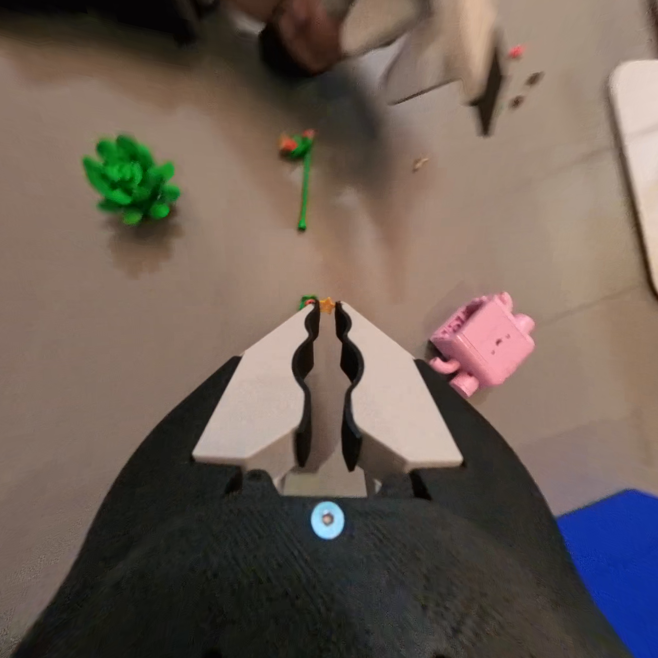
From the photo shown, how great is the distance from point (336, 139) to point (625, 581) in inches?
13.42

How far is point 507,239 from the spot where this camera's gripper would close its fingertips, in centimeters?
17.6

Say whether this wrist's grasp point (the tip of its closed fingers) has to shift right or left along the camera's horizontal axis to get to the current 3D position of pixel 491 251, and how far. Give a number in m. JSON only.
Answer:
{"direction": "right", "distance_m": 0.133}

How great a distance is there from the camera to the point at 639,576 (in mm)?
163

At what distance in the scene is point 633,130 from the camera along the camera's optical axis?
248mm

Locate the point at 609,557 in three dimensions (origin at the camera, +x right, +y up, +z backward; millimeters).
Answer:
(182, -148, -179)

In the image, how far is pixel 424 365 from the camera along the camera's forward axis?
92 mm

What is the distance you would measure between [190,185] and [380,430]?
8.14 inches

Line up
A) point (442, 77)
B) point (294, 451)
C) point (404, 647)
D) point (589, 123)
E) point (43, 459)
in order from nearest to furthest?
point (404, 647)
point (294, 451)
point (442, 77)
point (43, 459)
point (589, 123)

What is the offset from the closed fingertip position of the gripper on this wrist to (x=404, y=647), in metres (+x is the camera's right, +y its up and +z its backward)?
(0.010, -0.057, 0.115)

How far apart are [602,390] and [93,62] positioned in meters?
0.459

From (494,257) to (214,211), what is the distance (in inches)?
8.66

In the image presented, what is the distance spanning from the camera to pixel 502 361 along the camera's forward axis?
0.604ft

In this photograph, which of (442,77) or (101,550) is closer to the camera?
(101,550)

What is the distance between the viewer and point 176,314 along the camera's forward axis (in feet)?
0.614

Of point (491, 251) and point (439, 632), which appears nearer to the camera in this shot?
point (439, 632)

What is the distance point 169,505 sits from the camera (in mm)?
55

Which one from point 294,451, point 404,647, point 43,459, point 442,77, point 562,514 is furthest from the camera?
point 562,514

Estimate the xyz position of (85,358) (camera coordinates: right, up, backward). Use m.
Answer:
(-0.156, -0.019, -0.177)

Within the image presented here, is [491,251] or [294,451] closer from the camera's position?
[294,451]

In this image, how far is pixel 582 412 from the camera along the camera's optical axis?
0.762 ft

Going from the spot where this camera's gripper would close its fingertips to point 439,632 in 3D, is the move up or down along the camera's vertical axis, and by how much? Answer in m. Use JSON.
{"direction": "down", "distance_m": 0.057}

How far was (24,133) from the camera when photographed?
0.178m

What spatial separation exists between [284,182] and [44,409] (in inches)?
8.52

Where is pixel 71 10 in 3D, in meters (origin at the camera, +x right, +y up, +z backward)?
(-0.166, 0.205, -0.178)

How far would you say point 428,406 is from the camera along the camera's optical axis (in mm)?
77

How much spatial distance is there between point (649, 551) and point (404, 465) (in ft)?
0.805
